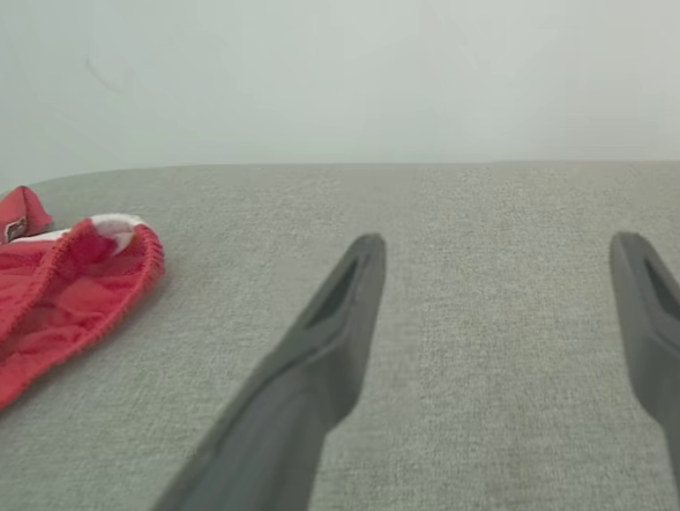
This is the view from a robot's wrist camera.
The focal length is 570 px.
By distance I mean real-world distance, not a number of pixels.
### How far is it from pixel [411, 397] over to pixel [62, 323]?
approx. 6.0 in

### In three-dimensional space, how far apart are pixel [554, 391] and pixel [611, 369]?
approx. 1.0 in

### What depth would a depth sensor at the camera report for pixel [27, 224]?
approx. 14.0 in

